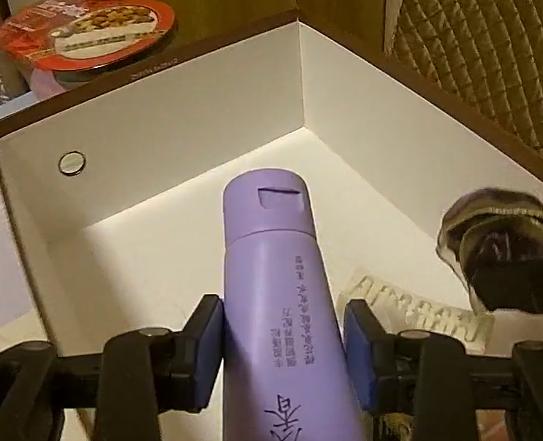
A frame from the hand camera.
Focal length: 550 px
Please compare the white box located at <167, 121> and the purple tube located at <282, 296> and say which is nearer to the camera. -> purple tube
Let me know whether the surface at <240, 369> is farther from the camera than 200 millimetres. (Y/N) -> N
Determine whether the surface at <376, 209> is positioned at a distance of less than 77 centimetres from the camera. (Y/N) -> Y
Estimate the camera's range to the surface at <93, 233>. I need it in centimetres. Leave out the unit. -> 39.2
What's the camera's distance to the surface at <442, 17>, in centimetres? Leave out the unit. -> 68.9
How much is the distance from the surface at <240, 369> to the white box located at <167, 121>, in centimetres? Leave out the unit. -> 28.2
